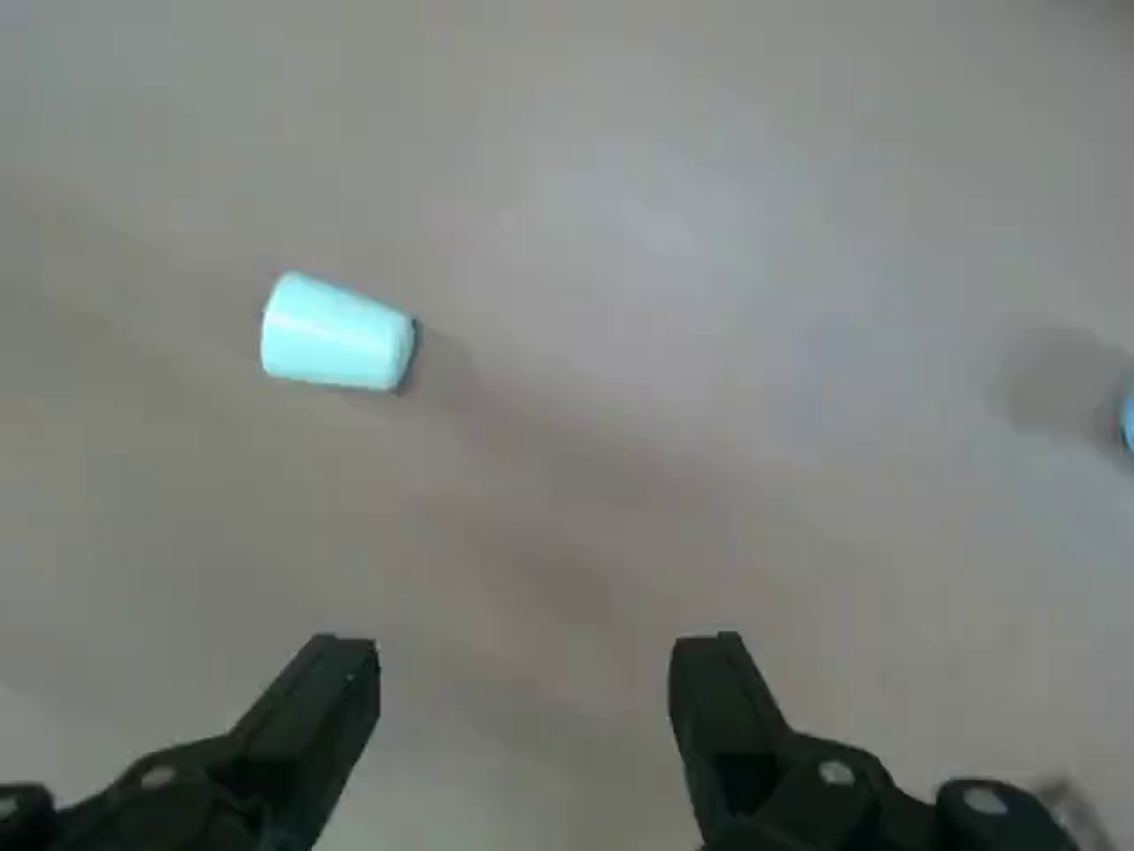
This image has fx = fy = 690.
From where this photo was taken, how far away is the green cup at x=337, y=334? 454 mm
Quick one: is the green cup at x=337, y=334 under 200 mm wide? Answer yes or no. Yes
